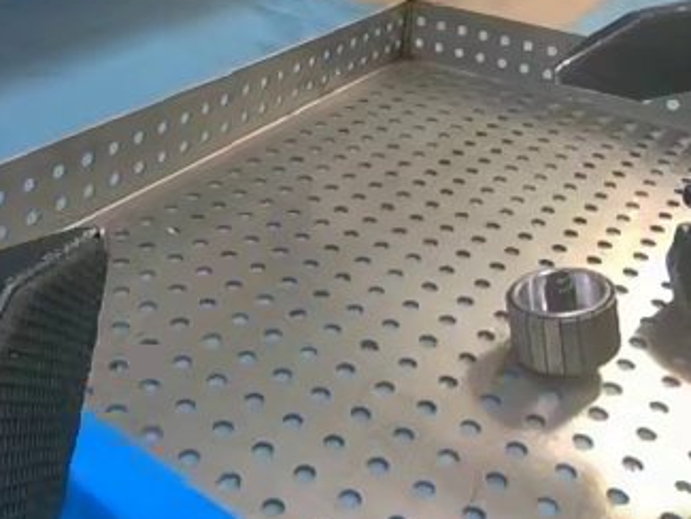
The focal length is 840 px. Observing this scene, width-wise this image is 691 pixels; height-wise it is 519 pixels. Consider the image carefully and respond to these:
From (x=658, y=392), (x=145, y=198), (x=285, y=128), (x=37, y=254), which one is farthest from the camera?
(x=285, y=128)

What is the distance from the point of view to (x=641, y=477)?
0.803 feet

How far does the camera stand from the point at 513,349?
0.945 feet

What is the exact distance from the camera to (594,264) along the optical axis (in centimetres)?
34.6

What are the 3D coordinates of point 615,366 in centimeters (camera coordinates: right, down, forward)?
(8.9, 3.5, 28.5)

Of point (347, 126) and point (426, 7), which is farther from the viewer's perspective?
point (426, 7)

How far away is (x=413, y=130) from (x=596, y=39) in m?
0.193

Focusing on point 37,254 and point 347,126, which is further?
point 347,126

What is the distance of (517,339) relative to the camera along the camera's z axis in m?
0.283

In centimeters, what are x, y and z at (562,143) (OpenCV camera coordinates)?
(11.4, -6.2, 44.2)

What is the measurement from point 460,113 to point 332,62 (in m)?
0.078

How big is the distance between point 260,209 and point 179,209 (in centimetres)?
3.5

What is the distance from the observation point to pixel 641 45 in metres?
0.254

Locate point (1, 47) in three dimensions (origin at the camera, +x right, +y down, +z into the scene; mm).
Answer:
(-221, -136, 511)

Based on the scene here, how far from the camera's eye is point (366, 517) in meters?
0.228

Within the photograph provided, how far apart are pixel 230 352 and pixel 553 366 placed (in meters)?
0.106

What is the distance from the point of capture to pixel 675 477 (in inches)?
9.68

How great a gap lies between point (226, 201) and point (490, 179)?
12.6cm

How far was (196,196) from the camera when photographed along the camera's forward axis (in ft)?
1.209

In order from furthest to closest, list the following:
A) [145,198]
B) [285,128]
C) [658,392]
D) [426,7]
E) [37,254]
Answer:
[426,7] → [285,128] → [145,198] → [658,392] → [37,254]

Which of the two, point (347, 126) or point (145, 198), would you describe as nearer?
point (145, 198)

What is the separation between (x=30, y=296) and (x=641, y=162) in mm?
393

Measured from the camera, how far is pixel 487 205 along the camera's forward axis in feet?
1.233
